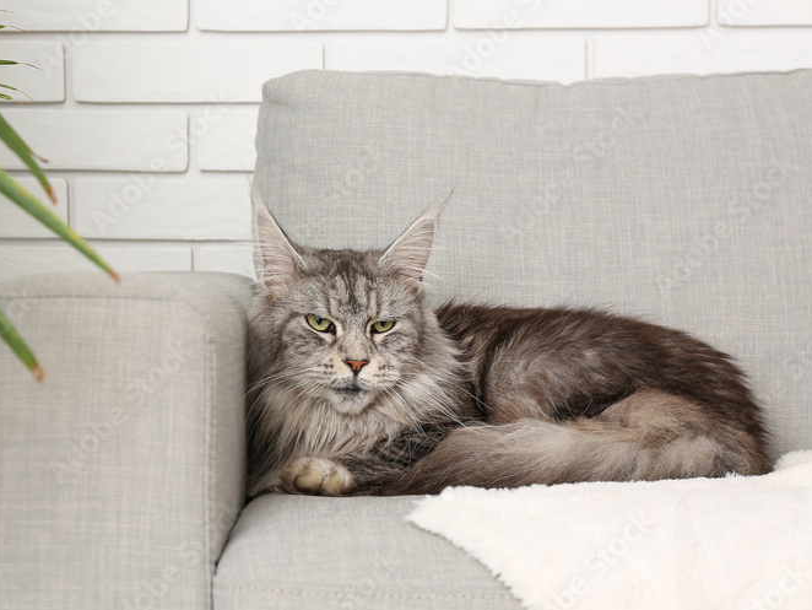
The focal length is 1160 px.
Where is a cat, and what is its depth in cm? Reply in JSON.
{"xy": [469, 384], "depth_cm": 107.8}
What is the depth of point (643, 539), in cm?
75.9
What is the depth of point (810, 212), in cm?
107.5
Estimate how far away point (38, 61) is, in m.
1.306
